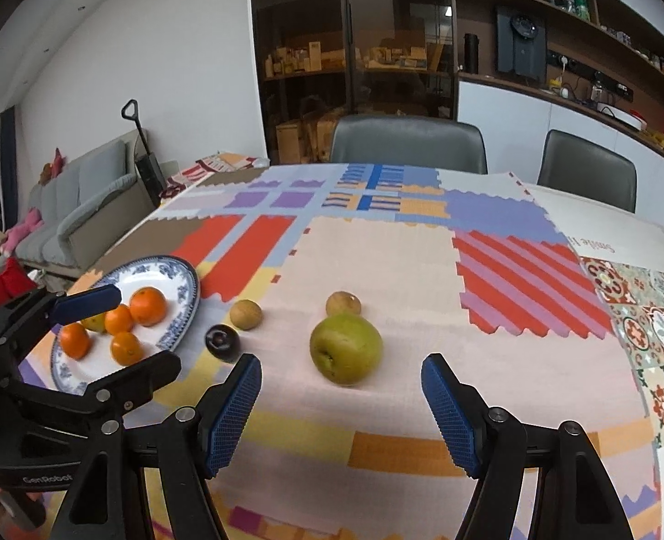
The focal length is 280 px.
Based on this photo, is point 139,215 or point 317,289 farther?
point 139,215

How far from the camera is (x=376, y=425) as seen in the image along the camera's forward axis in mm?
162

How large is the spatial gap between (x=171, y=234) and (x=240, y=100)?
4.553 ft

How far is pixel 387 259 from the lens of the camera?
30.3 cm

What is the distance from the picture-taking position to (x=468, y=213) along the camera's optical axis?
1.265ft

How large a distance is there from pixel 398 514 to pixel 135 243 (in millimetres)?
499

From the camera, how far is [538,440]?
2.29 inches

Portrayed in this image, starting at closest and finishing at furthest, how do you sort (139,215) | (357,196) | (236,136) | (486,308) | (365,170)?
(486,308), (357,196), (365,170), (236,136), (139,215)

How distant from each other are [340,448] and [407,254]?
0.717 feet

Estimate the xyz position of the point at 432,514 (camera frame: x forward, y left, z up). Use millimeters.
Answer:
(109, -57, -140)

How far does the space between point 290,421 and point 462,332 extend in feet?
0.503

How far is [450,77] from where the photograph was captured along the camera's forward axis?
0.864 m

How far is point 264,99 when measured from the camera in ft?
3.581

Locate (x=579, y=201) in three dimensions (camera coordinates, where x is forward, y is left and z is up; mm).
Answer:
(440, -551, 161)

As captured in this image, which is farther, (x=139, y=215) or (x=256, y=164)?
(x=139, y=215)

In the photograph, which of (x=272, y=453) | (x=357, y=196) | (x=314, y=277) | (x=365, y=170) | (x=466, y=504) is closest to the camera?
(x=466, y=504)

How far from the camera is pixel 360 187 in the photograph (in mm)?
477

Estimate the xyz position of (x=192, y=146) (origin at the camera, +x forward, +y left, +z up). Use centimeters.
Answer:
(161.7, 94.6, 83.8)

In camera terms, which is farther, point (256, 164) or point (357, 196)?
point (256, 164)

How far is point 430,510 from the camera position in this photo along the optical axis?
111 millimetres

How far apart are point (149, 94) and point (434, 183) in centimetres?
203.4

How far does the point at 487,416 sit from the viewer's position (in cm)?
6.9

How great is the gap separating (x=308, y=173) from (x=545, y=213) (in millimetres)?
466
